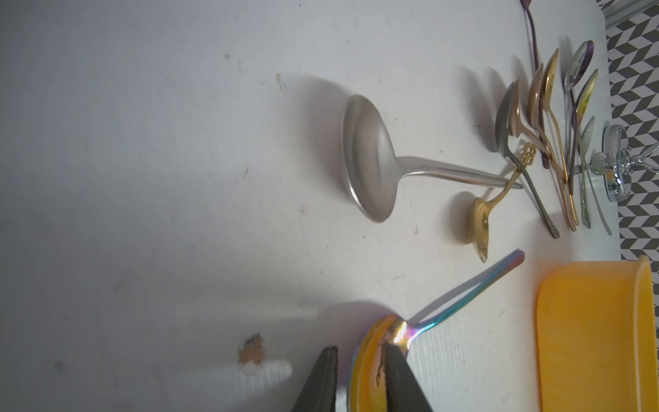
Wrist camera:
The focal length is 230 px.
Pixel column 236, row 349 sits 3.2 inches from the camera.
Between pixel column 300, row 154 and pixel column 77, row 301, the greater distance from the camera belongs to pixel column 300, row 154.
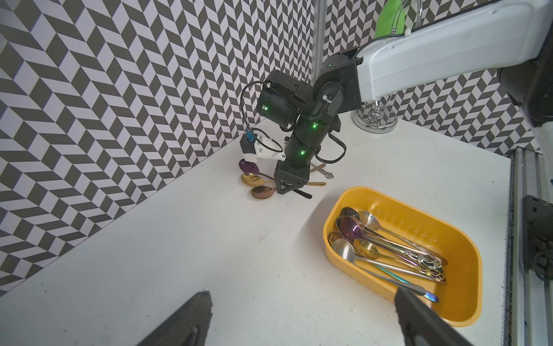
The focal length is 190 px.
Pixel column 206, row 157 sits 22.4 inches from the camera.
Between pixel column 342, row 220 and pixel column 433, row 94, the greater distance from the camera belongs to pixel column 433, row 94.
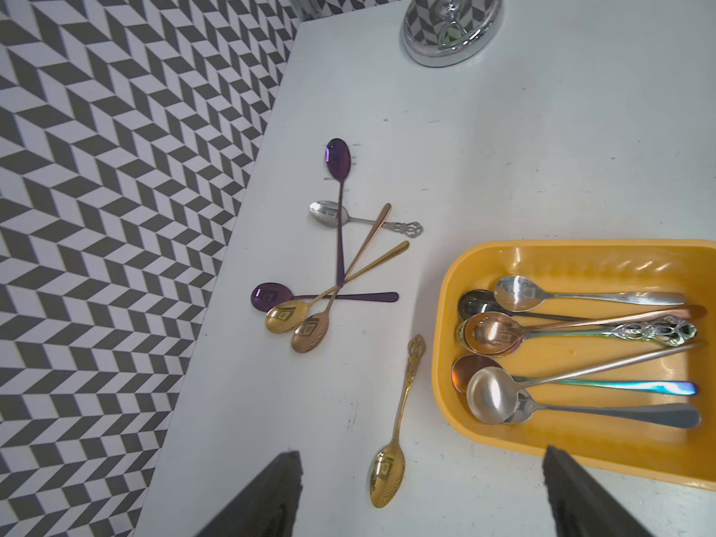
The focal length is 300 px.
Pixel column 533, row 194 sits 12.6 inches from the camera.
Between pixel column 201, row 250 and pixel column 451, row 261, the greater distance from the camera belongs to pixel column 201, row 250.
